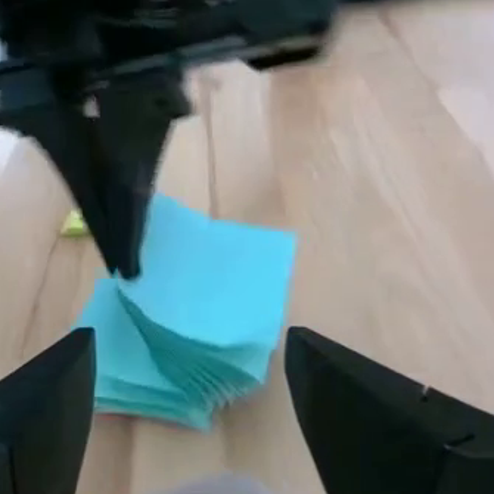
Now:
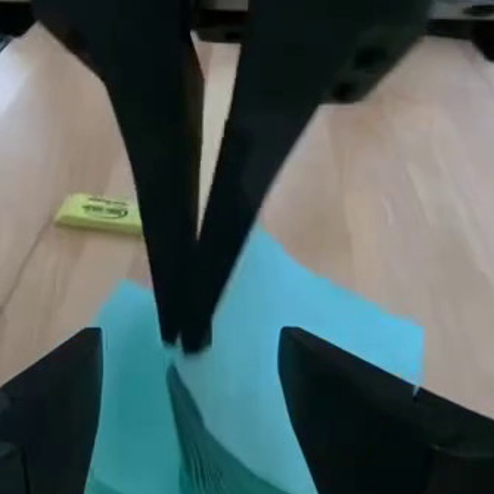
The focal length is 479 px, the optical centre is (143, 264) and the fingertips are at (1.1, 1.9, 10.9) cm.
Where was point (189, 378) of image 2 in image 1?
[131, 294]
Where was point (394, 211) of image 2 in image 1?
[319, 171]
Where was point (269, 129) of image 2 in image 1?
[129, 156]
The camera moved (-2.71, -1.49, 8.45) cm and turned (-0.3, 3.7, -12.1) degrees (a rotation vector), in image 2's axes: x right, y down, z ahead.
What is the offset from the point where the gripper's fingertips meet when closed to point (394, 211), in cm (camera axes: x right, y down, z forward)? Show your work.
Same point in image 1: (319, 171)
Lens distortion: small
Corrected for the turn = (319, 171) rotated by (0.3, -3.7, 12.1) degrees = (300, 205)
Shift in x = 300 - 394 = -94 px
Pixels from centre = 300 - 143 = 157 px
Depth = (focal length * move right - pixels from centre * move ahead) / shift = (479 * (-2.71) - 157 * 8.45) / (-94) = (-1298.09 - 1326.65) / (-94) = -2624.74 / (-94) = 27.9 cm
Right of the camera = (x - centre x) * depth / focal length = (394 - 143) * 27.9 / 479 = 14.6 cm
Down from the camera = (y - centre y) * depth / focal length = (211 - 264) * 27.9 / 479 = -3.1 cm
From the fingertips = (right, down, depth) - fingertips = (14.6, -3.1, 27.9) - (1.1, 1.9, 10.9) = (13.5, -5.0, 17.0) cm
Is that point where the fingertips would close? no
